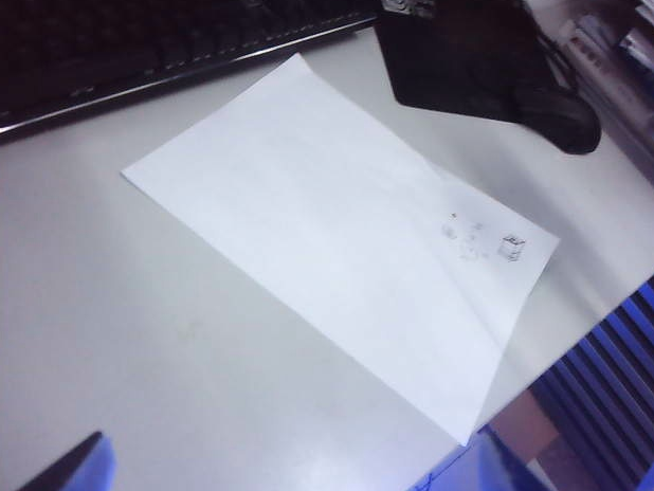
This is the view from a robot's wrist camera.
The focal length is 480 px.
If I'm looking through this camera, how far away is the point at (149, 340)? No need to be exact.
28cm
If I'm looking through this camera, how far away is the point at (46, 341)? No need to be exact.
27cm
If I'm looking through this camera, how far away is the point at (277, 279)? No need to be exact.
33cm
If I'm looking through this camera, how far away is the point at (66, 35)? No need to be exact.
33cm
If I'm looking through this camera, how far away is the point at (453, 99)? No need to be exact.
51cm
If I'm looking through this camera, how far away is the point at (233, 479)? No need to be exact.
26cm
